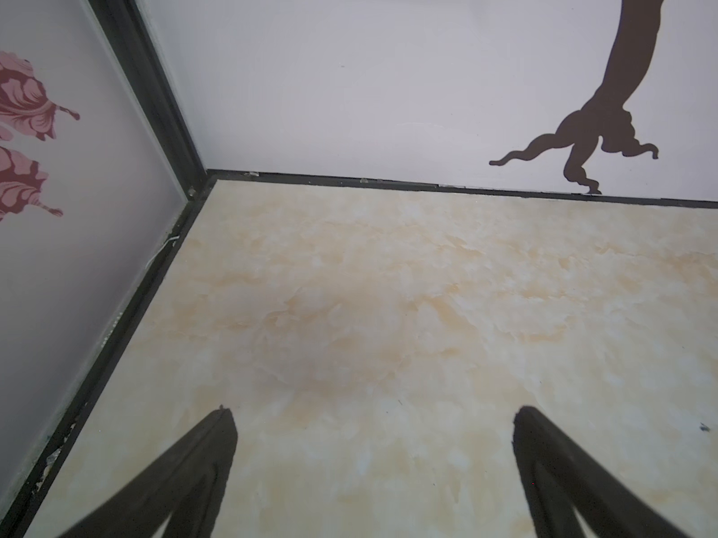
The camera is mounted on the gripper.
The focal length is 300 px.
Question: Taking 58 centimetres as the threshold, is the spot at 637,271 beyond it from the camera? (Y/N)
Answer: N

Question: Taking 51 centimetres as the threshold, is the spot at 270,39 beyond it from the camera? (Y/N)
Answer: N

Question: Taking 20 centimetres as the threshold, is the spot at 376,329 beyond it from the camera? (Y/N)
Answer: Y

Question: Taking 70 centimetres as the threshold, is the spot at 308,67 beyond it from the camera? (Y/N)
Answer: N

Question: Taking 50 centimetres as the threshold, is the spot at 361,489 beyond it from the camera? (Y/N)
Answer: N

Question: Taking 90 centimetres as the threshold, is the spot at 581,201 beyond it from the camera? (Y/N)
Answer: N

